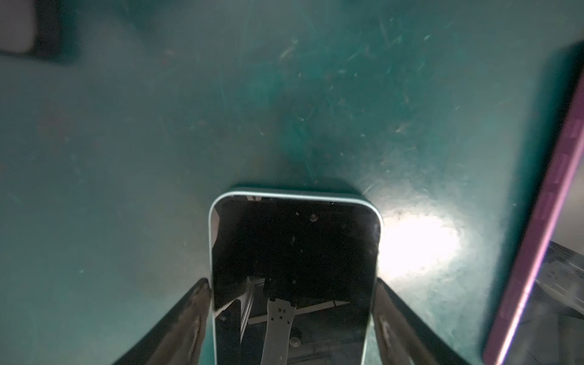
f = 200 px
What is the depth value of the mat at (x=157, y=126), in centimeters? -> The mat at (x=157, y=126) sits about 8.9cm away.
Compute the depth of the phone at (x=293, y=246) in camera coordinates. Report lengths in centimeters. -> 9.0cm from the camera.
How far off is the spot at pixel (x=302, y=61) from whoever took this picture, in centimeters? -> The camera is 8.1cm from the spot at pixel (x=302, y=61).
Find the distance between the spot at pixel (x=506, y=300) and the camera. Report lengths in centimeters. -> Approximately 9.3cm.
What's the distance from my viewpoint to the spot at pixel (x=421, y=275), in centimeters? -> About 9.5cm from the camera.
What's the spatial distance between the phone at (x=293, y=246) and the mat at (x=157, y=126), in centimeters? -> I get 7.7cm.
